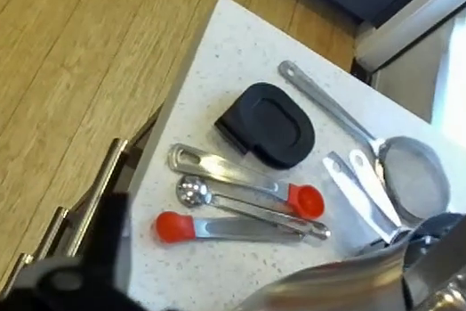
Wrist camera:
Could you tell me whether the black lid would fit into a gap 3 centimetres wide? no
